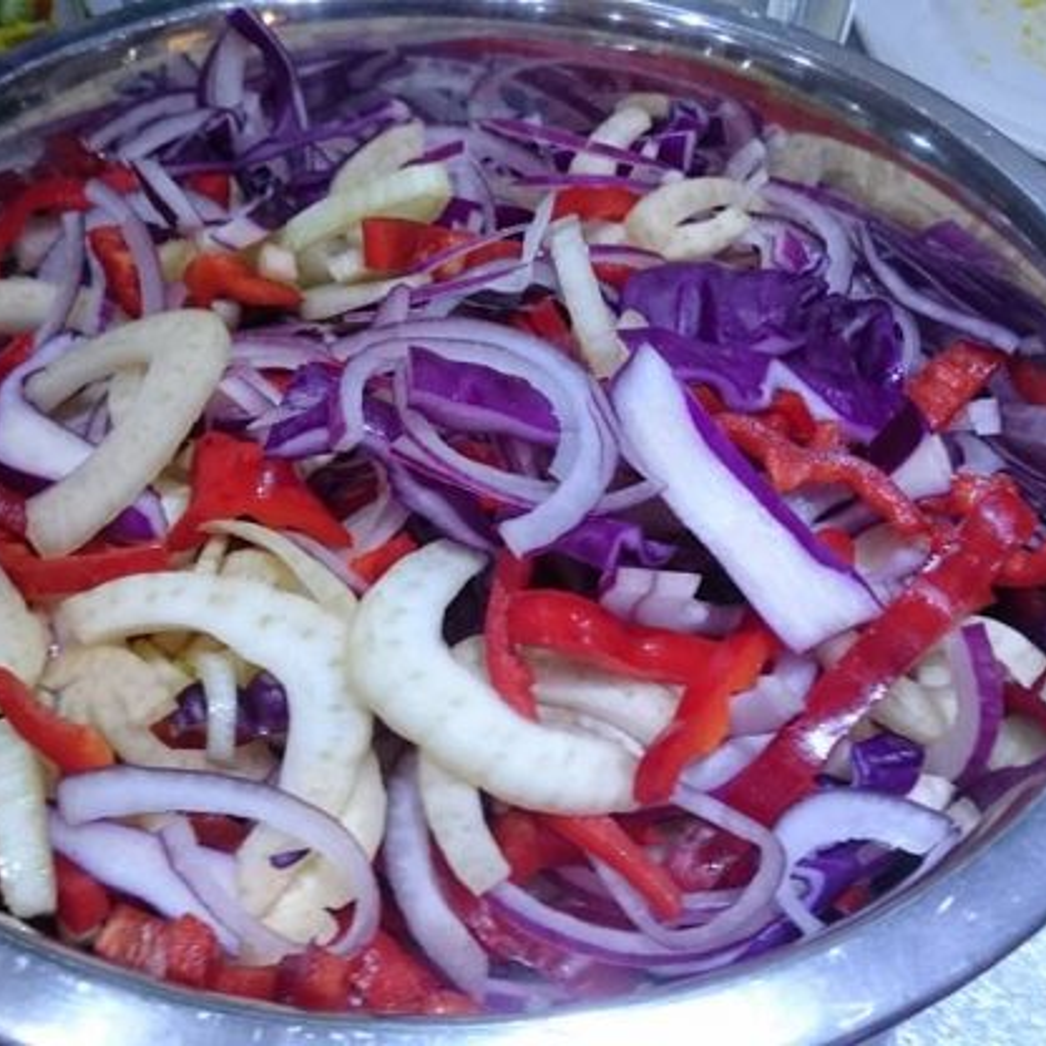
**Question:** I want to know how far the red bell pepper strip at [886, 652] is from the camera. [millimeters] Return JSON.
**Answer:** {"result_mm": 463}

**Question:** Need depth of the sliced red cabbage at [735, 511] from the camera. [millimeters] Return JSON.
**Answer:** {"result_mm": 470}

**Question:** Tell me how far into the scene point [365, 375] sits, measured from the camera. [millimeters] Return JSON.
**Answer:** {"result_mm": 496}

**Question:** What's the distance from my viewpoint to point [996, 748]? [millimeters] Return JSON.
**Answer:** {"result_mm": 481}

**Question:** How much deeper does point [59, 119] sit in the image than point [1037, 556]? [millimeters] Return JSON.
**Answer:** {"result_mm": 79}

